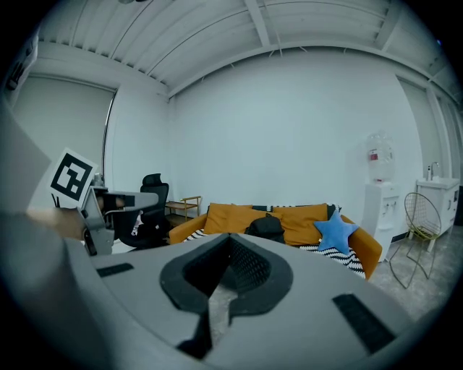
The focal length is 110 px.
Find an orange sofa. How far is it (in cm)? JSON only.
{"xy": [304, 217], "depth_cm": 81.7}
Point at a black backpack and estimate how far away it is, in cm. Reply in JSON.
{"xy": [266, 227], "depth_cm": 74.1}
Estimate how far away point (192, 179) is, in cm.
154.0
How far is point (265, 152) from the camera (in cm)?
109.9
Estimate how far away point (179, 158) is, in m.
1.626
